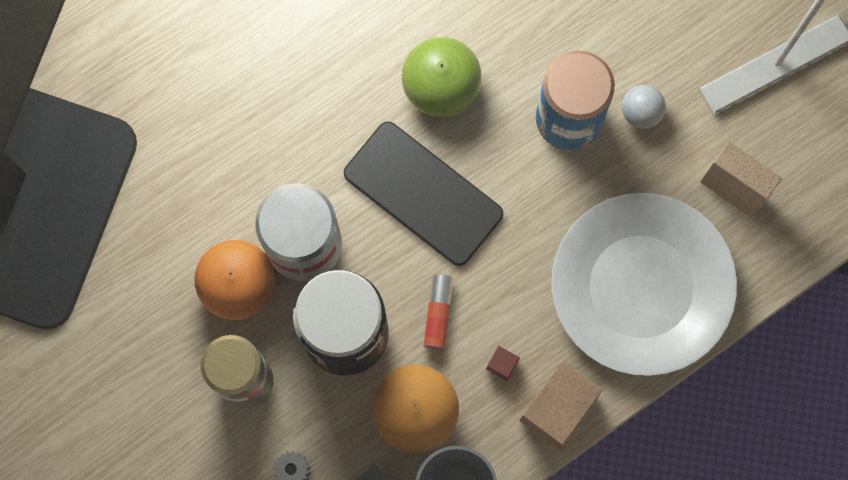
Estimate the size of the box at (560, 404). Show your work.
True size: about 6.8 cm
Endpoints: (539, 434), (583, 375)
Size in pixels = sqrt((583 - 539)^2 + (434 - 375)^2) = 74 px
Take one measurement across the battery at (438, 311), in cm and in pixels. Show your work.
True size: about 7.2 cm
Endpoints: (434, 349), (442, 275)
Size in pixels = sqrt((442 - 434)^2 + (349 - 275)^2) = 74 px
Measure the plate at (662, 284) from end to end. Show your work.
True size: about 17.6 cm
Endpoints: (552, 284), (736, 284)
Size in pixels = 736 - 552 = 184 px
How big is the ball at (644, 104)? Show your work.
True size: about 4.2 cm
Endpoints: (644, 85), (644, 128)
Size in pixels = 128 - 85 = 43 px
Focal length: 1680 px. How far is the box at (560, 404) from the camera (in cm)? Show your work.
Depth = focal length * true size / size in pixels = 1680 * 6.8 / 74 = 154.4 cm
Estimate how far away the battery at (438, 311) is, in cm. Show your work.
Depth = focal length * true size / size in pixels = 1680 * 7.2 / 74 = 163.5 cm
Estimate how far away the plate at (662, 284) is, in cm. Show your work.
Depth = focal length * true size / size in pixels = 1680 * 17.6 / 184 = 160.7 cm
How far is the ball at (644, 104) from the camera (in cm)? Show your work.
Depth = focal length * true size / size in pixels = 1680 * 4.2 / 43 = 164.1 cm
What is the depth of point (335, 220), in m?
1.535
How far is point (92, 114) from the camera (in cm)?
165.5
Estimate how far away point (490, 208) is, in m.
1.637
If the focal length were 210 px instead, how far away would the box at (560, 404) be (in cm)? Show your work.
Depth = focal length * true size / size in pixels = 210 * 6.8 / 74 = 19.3 cm
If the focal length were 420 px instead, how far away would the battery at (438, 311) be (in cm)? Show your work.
Depth = focal length * true size / size in pixels = 420 * 7.2 / 74 = 40.9 cm
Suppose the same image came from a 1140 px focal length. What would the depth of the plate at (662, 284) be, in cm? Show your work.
Depth = focal length * true size / size in pixels = 1140 * 17.6 / 184 = 109.0 cm
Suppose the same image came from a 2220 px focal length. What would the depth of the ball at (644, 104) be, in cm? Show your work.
Depth = focal length * true size / size in pixels = 2220 * 4.2 / 43 = 216.8 cm
